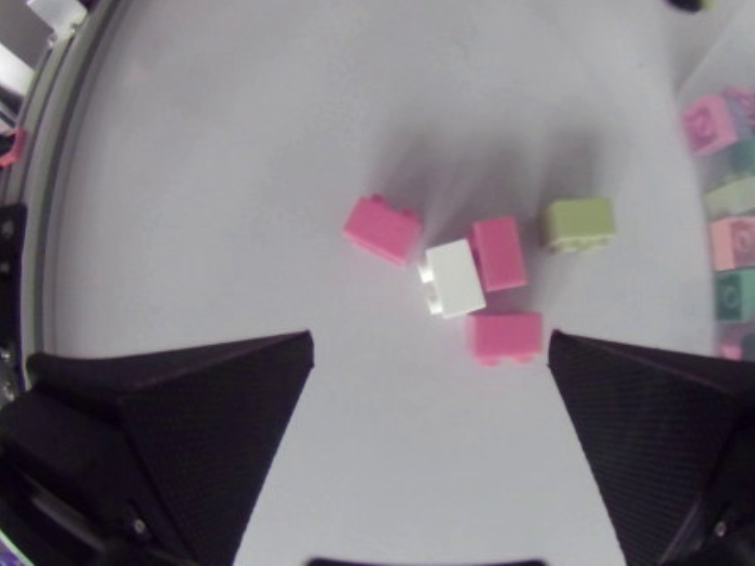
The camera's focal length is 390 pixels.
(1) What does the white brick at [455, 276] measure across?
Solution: 2.3 centimeters
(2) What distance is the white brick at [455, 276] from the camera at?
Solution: 17.0 centimeters
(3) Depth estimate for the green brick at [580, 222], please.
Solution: 17.6 centimeters
